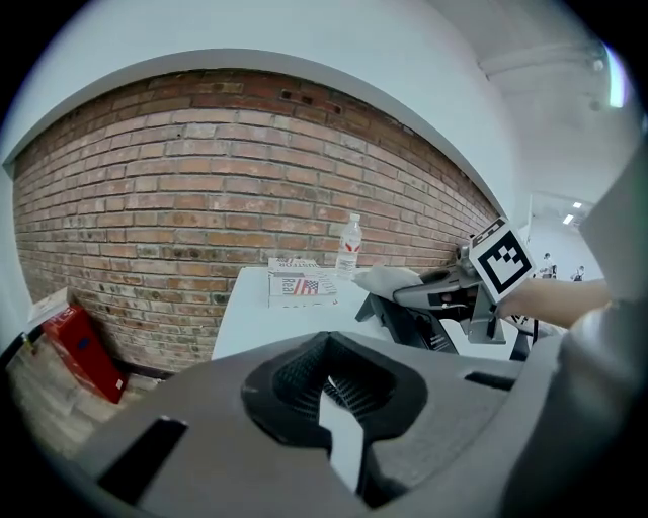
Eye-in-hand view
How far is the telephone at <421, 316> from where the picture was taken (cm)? Approximately 23.6 centimeters.
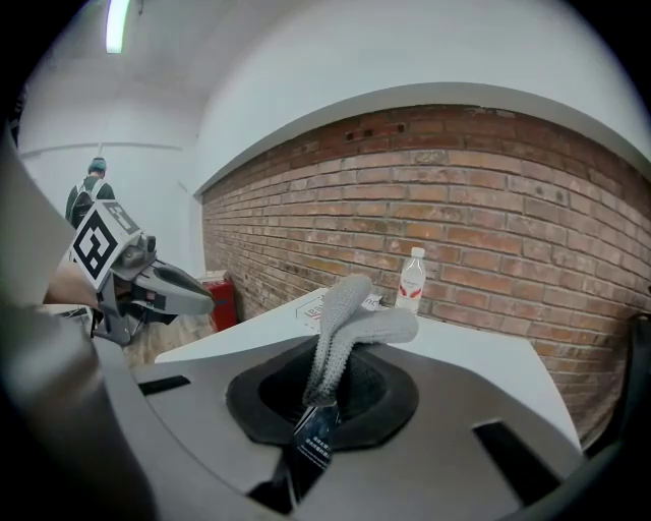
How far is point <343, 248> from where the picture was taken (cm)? Approximately 59.3 centimeters.
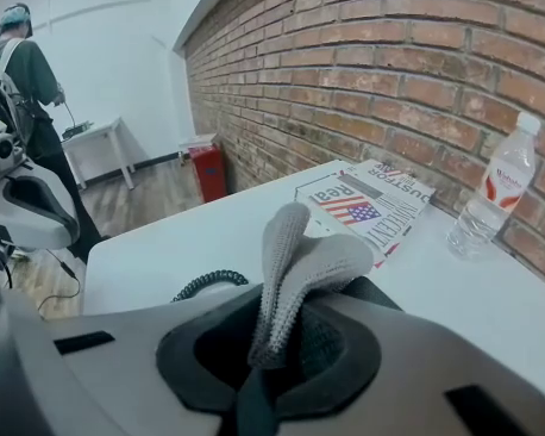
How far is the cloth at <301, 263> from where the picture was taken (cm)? Approximately 9.9 centimeters.
